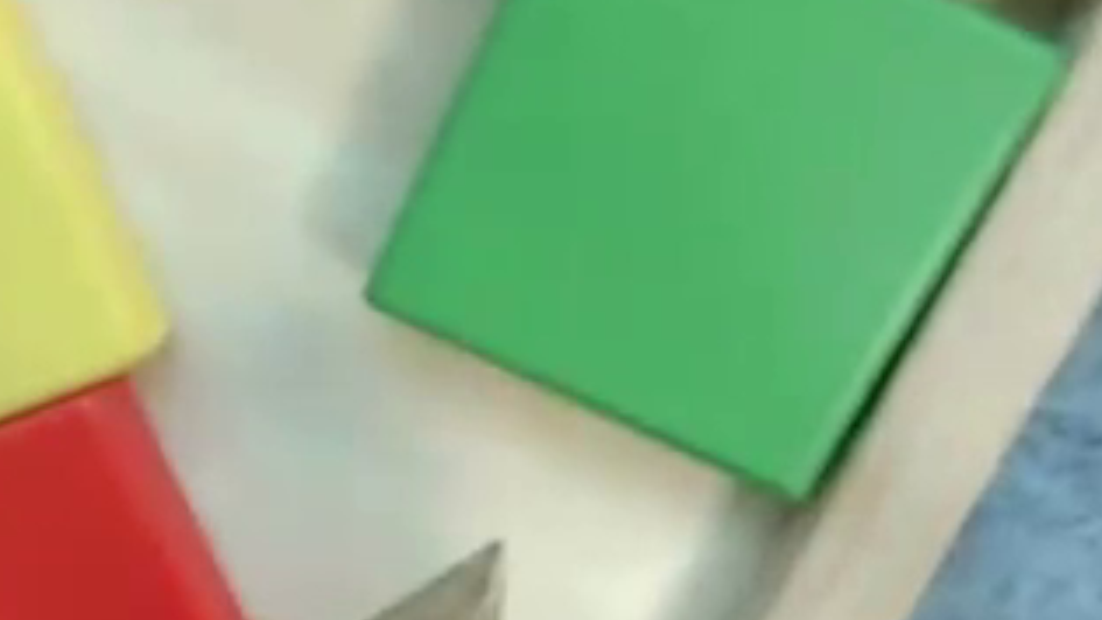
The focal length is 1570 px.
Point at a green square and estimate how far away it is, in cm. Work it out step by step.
Location: (715, 162)
Endpoints: (478, 56), (935, 285)
Span in the image = √((935 - 478)² + (285 - 56)²) = 511 px
Real span ≈ 3.5 cm
Distance = focal length · real span / span in the image = 1570 · 3.5 / 511 = 10.8 cm
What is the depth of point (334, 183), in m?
0.12
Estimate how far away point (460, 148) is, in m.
0.11
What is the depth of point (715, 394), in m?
0.11
